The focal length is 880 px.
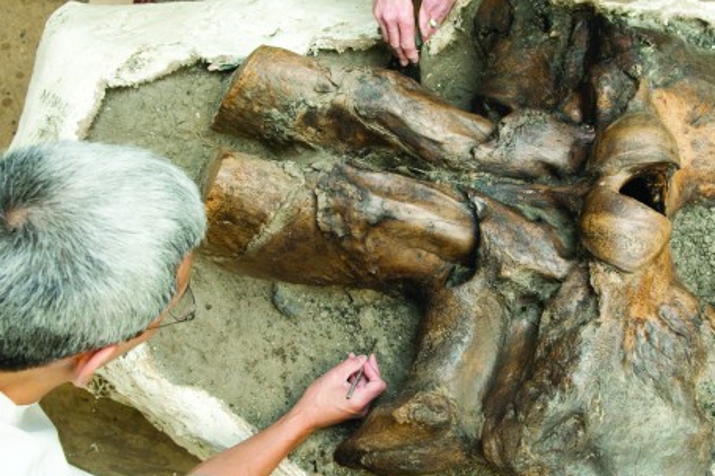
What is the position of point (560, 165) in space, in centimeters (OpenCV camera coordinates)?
(53, -19, 227)

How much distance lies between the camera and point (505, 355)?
2163 mm

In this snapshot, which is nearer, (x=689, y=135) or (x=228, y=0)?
(x=689, y=135)

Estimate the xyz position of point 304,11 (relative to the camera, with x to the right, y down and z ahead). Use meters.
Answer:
(-0.17, -0.72, 2.82)

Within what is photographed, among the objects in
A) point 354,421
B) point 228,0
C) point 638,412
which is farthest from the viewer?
point 228,0

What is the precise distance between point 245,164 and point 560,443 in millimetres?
1002

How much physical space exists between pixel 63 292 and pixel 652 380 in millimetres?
1289

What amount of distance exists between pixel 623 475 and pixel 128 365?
4.38ft

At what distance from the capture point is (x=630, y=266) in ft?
6.48

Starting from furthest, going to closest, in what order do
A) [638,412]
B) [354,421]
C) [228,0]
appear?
[228,0] > [354,421] > [638,412]

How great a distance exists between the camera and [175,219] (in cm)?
162

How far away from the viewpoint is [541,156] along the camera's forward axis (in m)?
2.28

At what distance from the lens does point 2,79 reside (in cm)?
396

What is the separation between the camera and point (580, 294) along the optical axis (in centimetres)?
205

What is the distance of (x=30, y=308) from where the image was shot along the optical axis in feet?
5.01

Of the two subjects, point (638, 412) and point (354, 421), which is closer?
point (638, 412)

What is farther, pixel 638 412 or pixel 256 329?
pixel 256 329

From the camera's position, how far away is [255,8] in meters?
2.82

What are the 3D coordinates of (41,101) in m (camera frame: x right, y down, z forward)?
(-0.96, -0.42, 2.73)

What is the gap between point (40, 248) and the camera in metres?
1.52

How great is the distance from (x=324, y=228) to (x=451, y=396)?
0.53m

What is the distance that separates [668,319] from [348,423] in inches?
34.7

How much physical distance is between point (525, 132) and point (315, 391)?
87 cm
